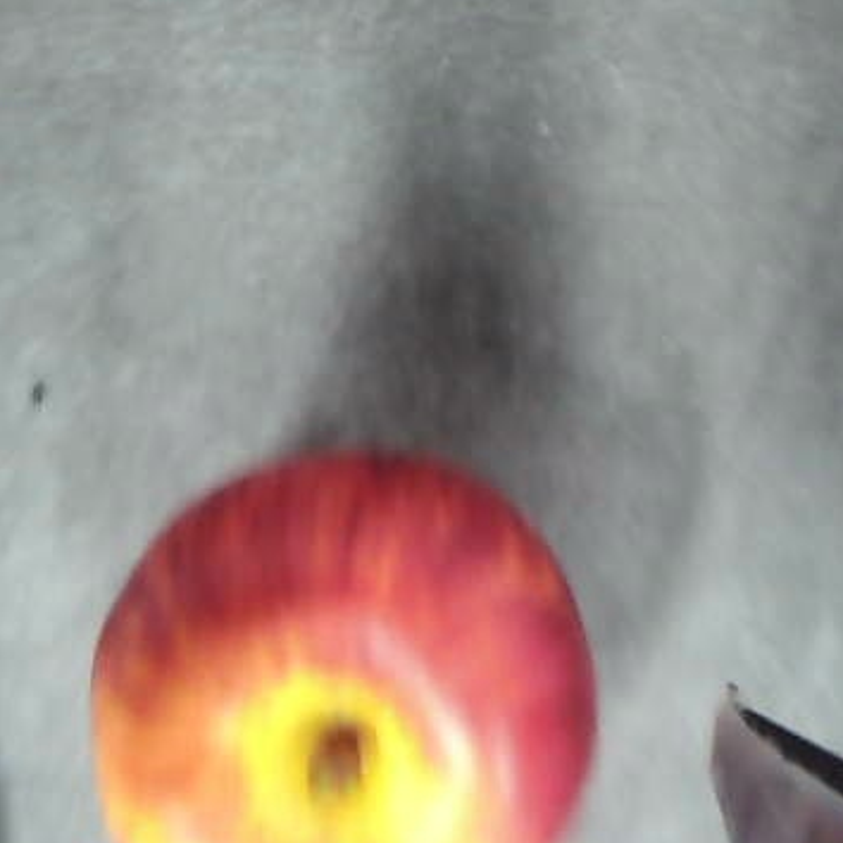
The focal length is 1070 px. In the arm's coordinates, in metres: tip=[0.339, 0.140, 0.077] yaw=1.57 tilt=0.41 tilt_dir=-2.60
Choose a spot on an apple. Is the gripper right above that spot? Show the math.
Apple: pixel (346, 706)
Spot straight below the gripper: (365, 721)
Error right in the picture ≈ -0.003 m
Error up in the picture ≈ 0.001 m
Picture right, in the arm's axes = (cos(yaw), sin(yaw)) = (cos(1.57), sin(1.57)) = (0.001, 1.000)
Picture up, in the arm's axes = (-sin(yaw), cos(yaw)) = (-1.000, 0.001)
Move = error right * picture right + error up * picture up = -0.003 * (0.001, 1.000) + 0.001 * (-1.000, 0.001) = (-0.001, -0.003) m
Target = tip + move = (0.339, 0.140) + (-0.001, -0.003) = (0.338, 0.137) m
Length of the move = sqrt((-0.001)^2 + (-0.003)^2) = 0.003 m
Lined up (within 0.02 m)? 0.003 < 0.02, so yes
